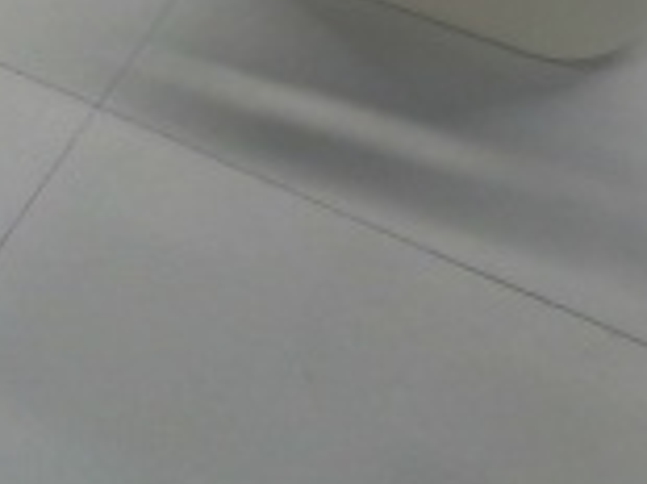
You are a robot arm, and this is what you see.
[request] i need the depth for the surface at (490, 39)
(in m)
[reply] Close to 0.190 meters.
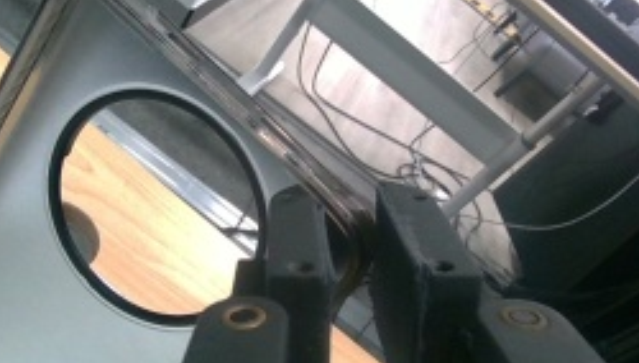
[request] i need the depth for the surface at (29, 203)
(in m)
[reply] Close to 0.112 meters.
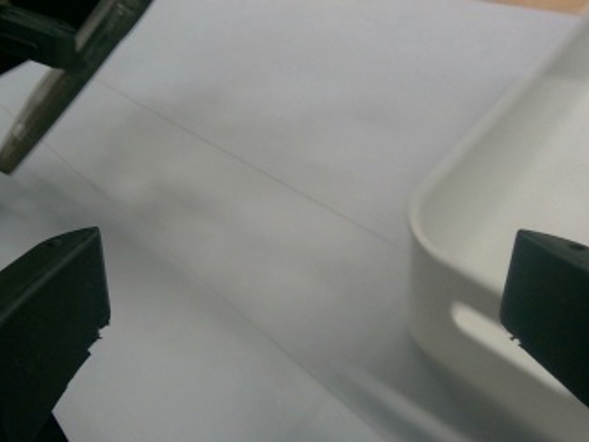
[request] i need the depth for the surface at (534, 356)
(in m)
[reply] Close to 0.088 meters.
